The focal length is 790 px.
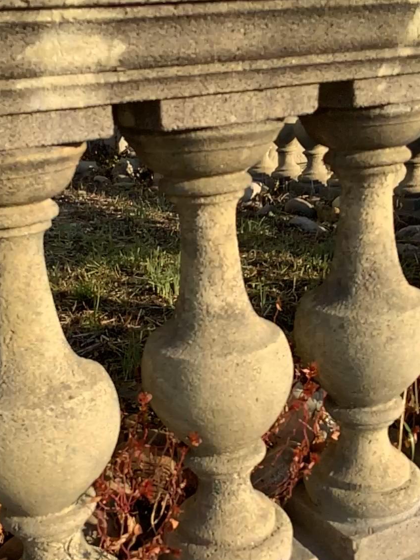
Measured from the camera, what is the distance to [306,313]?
1157mm

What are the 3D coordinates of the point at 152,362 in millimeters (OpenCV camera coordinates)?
(-73, 106, 1000)

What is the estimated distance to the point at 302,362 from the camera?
1.26 metres

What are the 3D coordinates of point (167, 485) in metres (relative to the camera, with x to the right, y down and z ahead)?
(-0.06, 0.30, 1.13)

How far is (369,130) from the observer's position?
3.40ft

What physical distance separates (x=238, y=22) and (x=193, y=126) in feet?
0.42

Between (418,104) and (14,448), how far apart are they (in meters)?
0.67

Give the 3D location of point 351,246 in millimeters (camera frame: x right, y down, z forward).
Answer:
(200, -47, 1122)

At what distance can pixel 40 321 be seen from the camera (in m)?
0.89

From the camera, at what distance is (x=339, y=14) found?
2.84 feet

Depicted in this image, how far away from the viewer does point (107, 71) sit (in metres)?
0.77

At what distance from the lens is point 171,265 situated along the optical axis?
2.19m

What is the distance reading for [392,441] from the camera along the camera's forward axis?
1328 millimetres

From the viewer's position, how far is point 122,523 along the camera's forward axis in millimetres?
1107
